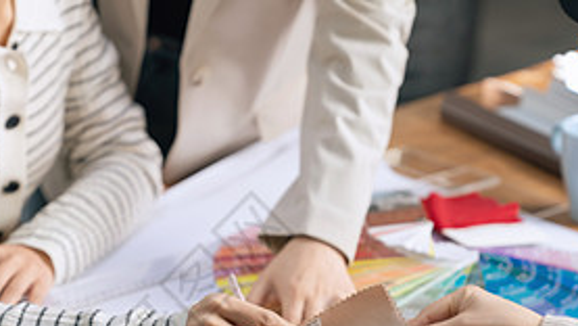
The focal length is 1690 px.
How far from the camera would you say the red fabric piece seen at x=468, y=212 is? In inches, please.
~71.1 inches

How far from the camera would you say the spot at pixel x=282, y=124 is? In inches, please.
~78.8 inches

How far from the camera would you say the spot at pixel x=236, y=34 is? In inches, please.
~74.2 inches

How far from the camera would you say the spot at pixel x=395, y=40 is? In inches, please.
~70.1 inches

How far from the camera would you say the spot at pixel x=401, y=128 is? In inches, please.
~80.2 inches

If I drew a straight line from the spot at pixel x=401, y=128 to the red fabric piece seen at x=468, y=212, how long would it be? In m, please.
~0.263 meters

